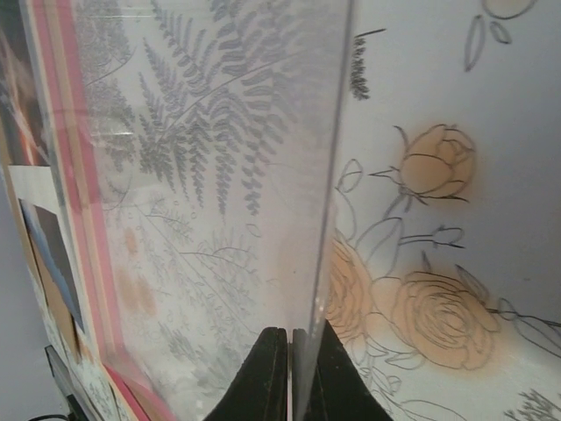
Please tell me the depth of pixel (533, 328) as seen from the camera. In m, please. about 0.079 metres
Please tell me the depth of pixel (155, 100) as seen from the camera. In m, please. about 0.182 metres
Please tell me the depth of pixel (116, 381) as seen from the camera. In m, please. about 0.318 metres
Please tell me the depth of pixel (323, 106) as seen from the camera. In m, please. about 0.108 metres
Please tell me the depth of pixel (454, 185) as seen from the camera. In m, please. about 0.085 metres
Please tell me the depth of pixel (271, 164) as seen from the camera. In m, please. about 0.130 metres
